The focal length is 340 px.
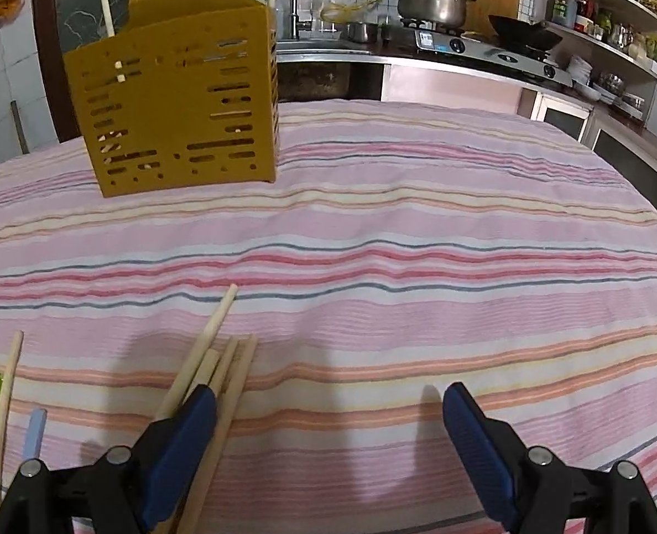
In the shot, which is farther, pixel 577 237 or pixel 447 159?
pixel 447 159

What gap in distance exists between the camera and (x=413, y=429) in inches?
4.46

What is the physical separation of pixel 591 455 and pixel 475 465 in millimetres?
78

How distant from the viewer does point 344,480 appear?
99 mm

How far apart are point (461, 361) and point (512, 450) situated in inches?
2.55

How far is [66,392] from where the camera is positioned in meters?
0.114

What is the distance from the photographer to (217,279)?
0.545 ft

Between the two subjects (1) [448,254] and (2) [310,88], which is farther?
(2) [310,88]

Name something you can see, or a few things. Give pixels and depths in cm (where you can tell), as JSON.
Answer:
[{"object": "mustard-yellow slotted utensil holder", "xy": [180, 96], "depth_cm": 19.7}, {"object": "steel pot", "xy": [432, 2]}]

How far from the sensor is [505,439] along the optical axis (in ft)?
0.249

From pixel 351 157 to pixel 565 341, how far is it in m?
0.205

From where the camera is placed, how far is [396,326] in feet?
0.484

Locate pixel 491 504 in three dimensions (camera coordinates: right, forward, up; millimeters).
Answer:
(42, 64, -59)

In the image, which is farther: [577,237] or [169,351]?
[577,237]

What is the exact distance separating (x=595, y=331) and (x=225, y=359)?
0.191 m

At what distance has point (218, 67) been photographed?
0.187 meters

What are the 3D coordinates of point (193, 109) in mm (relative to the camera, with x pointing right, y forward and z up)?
(-93, 205, 110)

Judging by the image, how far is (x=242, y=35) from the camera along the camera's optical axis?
0.573 ft
